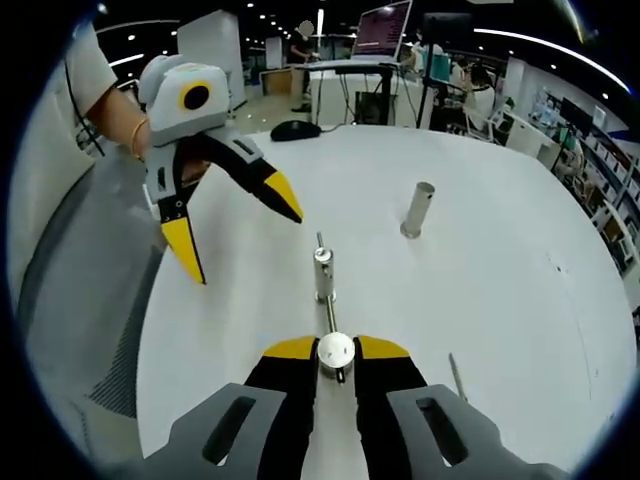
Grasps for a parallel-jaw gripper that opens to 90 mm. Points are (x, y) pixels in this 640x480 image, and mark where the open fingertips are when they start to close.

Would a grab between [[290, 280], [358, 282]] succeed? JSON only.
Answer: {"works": true}

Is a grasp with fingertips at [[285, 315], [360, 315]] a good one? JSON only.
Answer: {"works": false, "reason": "misses"}

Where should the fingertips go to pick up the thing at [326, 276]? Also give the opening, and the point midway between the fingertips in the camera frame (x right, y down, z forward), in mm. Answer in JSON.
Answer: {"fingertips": [[306, 298], [351, 282]], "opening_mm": 35, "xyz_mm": [-1, 34, 153]}

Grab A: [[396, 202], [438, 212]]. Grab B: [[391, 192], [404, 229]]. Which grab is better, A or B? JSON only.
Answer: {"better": "A", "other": "slips"}

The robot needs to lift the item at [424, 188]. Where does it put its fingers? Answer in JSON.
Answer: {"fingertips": [[400, 202], [435, 217]]}

